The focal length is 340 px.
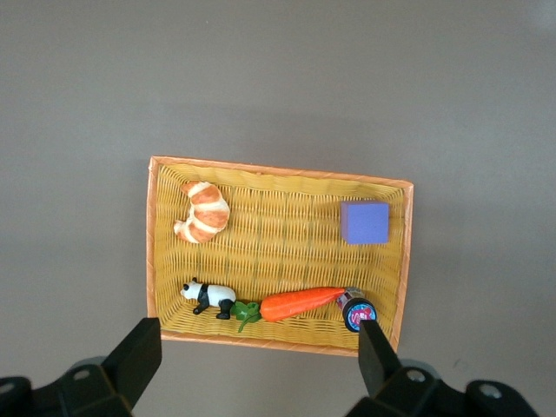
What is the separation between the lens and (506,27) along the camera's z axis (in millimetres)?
536

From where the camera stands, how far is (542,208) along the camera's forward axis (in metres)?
0.57

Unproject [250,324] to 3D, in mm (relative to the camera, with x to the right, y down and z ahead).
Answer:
(-50, 185, 554)

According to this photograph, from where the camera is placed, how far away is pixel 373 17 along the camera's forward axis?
1.748 ft

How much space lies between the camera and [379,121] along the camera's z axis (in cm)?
55.1

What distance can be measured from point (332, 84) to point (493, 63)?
0.871 feet

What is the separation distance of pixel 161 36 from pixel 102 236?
0.34 meters

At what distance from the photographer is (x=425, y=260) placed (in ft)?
1.90

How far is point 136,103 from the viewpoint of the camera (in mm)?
544

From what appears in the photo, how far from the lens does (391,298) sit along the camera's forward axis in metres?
0.53

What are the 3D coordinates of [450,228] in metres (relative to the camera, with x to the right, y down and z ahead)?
(0.290, 0.027, 0.573)

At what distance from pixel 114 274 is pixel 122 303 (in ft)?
0.17

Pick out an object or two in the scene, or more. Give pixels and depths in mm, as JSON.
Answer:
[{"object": "yellow tray", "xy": [269, 262], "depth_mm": 572}]

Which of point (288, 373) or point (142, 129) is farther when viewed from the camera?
point (288, 373)

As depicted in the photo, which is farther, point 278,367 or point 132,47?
point 278,367

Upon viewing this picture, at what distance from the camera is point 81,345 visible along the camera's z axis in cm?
59.1

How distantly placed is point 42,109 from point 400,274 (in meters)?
0.63

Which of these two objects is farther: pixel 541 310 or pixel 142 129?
pixel 541 310
